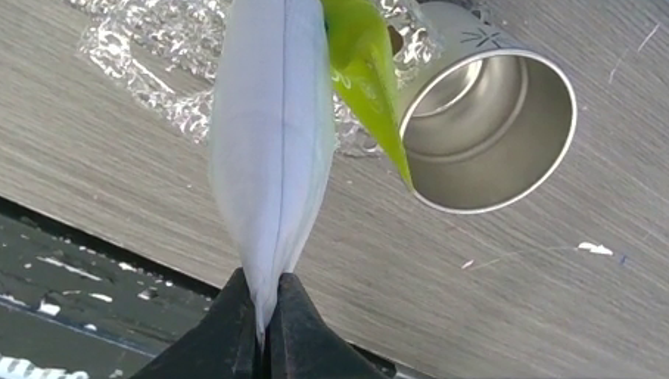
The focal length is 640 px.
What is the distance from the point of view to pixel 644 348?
524 millimetres

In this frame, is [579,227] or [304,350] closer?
[304,350]

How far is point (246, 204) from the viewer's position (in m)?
0.14

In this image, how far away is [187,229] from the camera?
374mm

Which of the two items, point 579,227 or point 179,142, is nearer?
point 179,142

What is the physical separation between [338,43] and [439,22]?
0.329 ft

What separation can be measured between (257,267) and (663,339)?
0.49 metres

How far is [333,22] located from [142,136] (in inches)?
6.67

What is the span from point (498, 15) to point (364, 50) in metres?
0.17

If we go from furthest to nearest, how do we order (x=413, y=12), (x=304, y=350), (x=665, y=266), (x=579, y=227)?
1. (x=665, y=266)
2. (x=579, y=227)
3. (x=413, y=12)
4. (x=304, y=350)

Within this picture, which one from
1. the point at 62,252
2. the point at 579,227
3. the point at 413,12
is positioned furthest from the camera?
the point at 579,227

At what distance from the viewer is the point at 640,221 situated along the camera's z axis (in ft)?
1.46

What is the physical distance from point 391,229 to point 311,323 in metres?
0.30

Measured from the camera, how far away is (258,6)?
17.2 cm

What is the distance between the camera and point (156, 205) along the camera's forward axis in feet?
1.18

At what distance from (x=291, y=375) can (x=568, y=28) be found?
318mm

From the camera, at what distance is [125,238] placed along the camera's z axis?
36.9cm

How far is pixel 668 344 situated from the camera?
20.71 inches

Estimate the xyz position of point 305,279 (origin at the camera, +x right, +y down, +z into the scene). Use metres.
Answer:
(-0.020, 0.059, 0.414)

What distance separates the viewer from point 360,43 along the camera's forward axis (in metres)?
0.20

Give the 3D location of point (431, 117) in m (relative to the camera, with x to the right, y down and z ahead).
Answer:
(0.051, -0.039, 0.355)

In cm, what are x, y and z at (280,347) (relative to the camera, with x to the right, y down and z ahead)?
(-0.8, 2.3, 9.3)

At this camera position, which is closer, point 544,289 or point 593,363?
point 544,289
